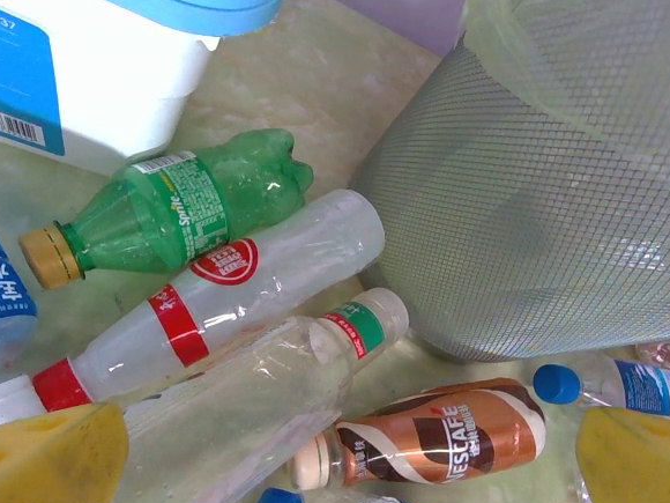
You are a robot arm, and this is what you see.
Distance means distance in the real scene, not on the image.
**Question:** Please determine how far apart pixel x=453, y=394 and pixel x=194, y=476 are. Reply in plain English.
**Answer:** I'd say 6.6 inches.

**Question:** how far is it pixel x=209, y=297 to the green bottle at x=196, y=201
Reply in plain English.
**Answer:** About 2.0 inches apart.

**Question:** What's the distance to the green bottle at x=196, y=201 from the camera position? Reply in plain English.
**Answer:** That's 9.5 inches.

**Question:** From this vantage point, how far off is pixel x=209, y=297? Reply in plain English.
**Answer:** Estimated at 9.3 inches.

**Question:** Check whether the distance from the camera to pixel x=61, y=308 is below 20 inches.
**Answer:** yes

**Question:** Estimate the camera's range to pixel x=184, y=446. Reply in plain English.
**Answer:** Roughly 7.3 inches from the viewpoint.

**Question:** Who is nearer to the camera, pixel x=194, y=476 or pixel x=240, y=130? Reply in plain English.
**Answer:** Pixel x=194, y=476 is nearer.

